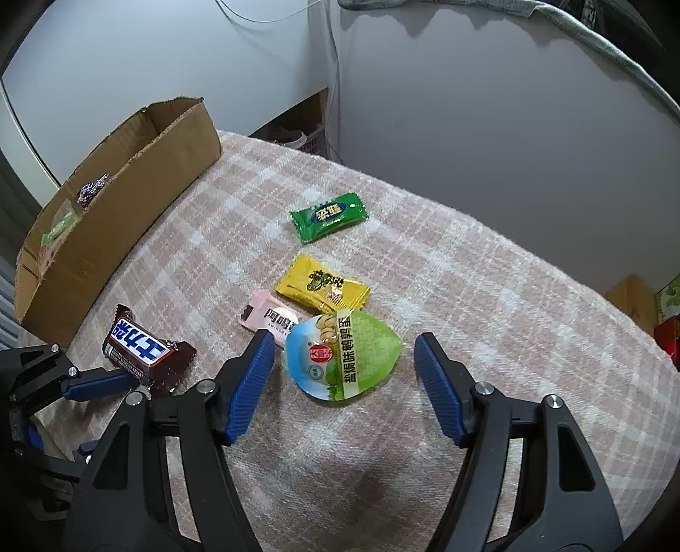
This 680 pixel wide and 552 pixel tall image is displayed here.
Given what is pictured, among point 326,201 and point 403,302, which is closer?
point 403,302

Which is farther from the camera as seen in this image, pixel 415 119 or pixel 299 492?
pixel 415 119

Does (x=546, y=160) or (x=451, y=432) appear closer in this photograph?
(x=451, y=432)

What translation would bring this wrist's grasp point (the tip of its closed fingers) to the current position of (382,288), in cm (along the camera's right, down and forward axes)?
(2.1, -2.6, 1.0)

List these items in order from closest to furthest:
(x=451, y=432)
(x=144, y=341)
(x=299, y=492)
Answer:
(x=451, y=432), (x=299, y=492), (x=144, y=341)

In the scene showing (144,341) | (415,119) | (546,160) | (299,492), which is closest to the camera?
(299,492)

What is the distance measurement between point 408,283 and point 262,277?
0.083m

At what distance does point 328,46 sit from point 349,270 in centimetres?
61.0

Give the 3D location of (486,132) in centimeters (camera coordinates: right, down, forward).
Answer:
(30.1, -28.6, 43.1)

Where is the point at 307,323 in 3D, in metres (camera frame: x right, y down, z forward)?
(-0.015, 0.024, 0.112)

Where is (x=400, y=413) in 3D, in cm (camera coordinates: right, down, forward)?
(2.7, 6.7, 10.7)

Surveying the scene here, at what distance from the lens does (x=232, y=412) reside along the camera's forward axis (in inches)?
2.57

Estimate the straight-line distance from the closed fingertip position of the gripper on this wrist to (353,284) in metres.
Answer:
0.030

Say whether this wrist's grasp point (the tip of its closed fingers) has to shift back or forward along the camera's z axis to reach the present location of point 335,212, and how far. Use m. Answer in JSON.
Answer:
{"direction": "forward", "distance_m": 0.030}

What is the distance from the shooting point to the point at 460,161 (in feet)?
1.747

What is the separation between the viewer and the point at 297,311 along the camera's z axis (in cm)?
13.2

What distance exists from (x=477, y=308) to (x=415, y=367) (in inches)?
1.90

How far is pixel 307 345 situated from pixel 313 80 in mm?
640

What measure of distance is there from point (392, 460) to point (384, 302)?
0.081 meters

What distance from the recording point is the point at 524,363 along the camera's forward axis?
0.360 feet

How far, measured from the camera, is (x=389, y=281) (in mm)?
141

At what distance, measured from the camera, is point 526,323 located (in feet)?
0.395

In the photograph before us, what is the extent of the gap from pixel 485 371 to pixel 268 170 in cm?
20.4

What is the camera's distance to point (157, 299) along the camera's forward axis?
0.145 m

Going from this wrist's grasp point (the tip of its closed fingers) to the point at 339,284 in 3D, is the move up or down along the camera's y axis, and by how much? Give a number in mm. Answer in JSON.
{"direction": "up", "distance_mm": 29}

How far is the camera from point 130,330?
0.116m

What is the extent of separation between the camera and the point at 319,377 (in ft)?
0.338
